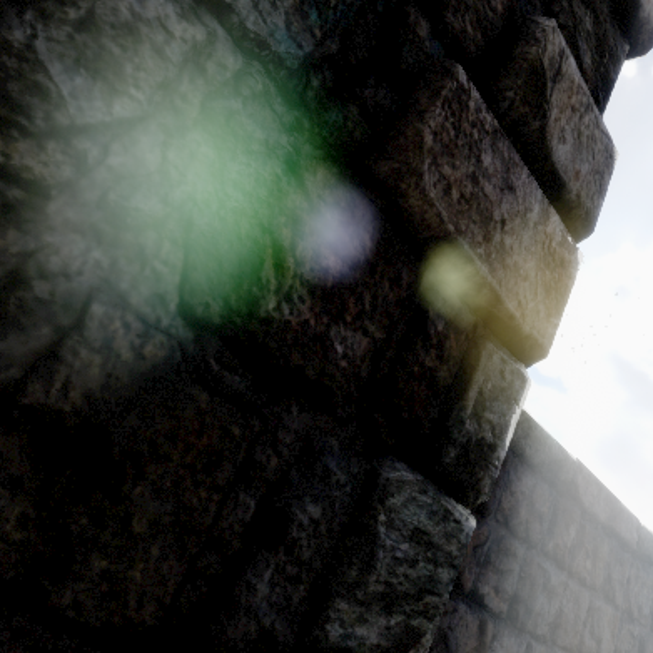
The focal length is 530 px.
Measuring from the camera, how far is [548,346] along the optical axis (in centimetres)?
134

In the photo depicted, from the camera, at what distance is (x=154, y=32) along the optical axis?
2.54 ft

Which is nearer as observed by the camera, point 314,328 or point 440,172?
point 314,328

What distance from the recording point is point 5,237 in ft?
2.32

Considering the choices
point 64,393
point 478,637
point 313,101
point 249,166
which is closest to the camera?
point 64,393

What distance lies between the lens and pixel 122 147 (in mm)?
769

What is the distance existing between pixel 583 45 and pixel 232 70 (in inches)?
48.4

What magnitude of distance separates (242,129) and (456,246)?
49 cm

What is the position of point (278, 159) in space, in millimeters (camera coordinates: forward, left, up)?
(907, 80, 289)

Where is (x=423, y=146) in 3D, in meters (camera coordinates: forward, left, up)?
(1.01, -0.19, 0.36)

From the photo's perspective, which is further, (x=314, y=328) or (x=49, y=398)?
(x=314, y=328)

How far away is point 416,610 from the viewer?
113cm

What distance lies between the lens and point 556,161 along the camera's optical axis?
4.29ft

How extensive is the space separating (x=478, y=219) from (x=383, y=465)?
55 centimetres

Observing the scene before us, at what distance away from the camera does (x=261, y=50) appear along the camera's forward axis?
2.86ft

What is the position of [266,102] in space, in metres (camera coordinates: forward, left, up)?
(0.89, 0.10, 0.38)

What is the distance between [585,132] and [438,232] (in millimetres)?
704

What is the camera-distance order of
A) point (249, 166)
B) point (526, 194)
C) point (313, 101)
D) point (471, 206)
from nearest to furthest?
point (249, 166)
point (313, 101)
point (471, 206)
point (526, 194)

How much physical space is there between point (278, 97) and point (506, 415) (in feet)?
2.82

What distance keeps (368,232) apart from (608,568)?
4145 mm

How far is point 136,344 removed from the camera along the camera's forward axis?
805 mm

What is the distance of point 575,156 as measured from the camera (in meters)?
1.37

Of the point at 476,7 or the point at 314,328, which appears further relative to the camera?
the point at 476,7
